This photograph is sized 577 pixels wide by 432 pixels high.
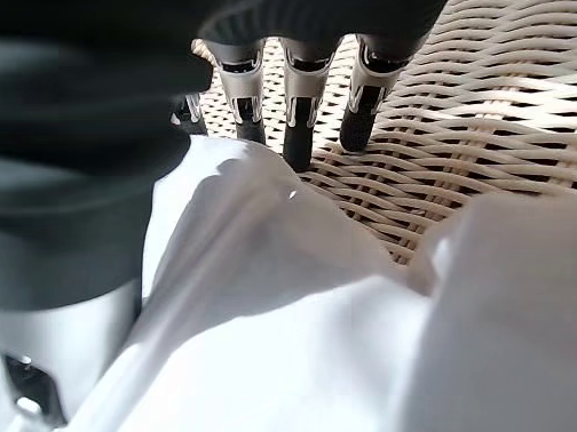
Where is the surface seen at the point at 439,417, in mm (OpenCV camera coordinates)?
(35, 48, 84)

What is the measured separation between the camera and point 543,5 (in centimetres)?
18.8

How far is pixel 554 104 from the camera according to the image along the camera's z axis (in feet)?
0.52

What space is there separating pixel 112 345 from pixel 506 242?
0.361ft

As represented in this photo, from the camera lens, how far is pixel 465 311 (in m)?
0.10

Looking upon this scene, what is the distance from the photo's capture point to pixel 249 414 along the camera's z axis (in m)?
0.09

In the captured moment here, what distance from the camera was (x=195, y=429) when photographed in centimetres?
8.5

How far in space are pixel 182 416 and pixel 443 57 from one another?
0.665 feet

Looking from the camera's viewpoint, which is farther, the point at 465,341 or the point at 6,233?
the point at 465,341

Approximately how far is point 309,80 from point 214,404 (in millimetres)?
116

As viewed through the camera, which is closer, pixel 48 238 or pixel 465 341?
pixel 48 238

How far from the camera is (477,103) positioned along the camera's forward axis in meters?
0.17

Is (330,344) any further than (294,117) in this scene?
No

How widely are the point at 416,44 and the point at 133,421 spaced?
0.421 ft

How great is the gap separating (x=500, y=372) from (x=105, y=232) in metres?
0.10

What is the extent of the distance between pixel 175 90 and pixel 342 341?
0.07 m

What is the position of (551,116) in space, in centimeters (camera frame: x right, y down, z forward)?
(10.4, -3.9, 15.6)

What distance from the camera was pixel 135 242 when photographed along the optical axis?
7.8 centimetres

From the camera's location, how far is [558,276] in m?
0.10

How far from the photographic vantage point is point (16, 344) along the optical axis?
0.08m

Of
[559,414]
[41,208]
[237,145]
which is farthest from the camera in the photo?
[237,145]

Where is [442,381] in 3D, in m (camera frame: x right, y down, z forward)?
(0.038, 0.041, 0.089)

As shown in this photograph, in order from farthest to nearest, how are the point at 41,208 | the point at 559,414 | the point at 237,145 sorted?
the point at 237,145 → the point at 559,414 → the point at 41,208
